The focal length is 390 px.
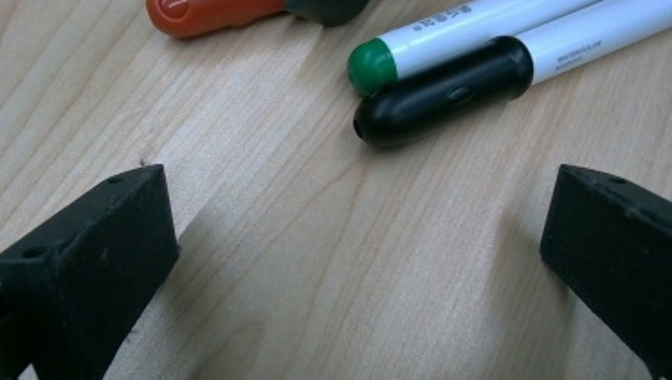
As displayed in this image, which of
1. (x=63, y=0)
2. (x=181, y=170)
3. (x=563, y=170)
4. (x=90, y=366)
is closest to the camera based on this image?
(x=90, y=366)

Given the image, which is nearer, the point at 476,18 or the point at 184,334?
the point at 184,334

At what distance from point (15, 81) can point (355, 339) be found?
0.400ft

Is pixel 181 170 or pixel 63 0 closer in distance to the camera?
pixel 181 170

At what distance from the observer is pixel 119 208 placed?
6.3 cm

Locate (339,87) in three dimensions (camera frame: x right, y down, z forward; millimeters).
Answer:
(1, -30, 115)

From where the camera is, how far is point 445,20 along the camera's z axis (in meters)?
0.106

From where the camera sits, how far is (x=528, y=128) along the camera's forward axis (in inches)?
4.36

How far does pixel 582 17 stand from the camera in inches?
4.28

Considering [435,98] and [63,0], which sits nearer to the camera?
[435,98]

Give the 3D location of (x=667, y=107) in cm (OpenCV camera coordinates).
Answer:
(9.7, -2.4, 11.5)

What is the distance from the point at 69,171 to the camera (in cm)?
10.2

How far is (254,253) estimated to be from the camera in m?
0.095

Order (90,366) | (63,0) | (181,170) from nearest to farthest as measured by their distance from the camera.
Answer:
(90,366), (181,170), (63,0)

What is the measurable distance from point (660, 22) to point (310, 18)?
102 millimetres

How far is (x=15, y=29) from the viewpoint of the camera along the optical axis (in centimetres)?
12.0

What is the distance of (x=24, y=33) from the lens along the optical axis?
0.394 feet

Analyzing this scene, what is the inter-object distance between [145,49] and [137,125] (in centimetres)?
2.8

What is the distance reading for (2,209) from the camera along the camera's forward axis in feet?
0.318

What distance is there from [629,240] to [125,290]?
0.082 m

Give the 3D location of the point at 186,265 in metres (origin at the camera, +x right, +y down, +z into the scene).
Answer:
(-0.036, 0.018, 0.093)

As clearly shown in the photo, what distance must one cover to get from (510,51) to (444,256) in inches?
2.18

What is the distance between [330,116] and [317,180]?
0.020 meters
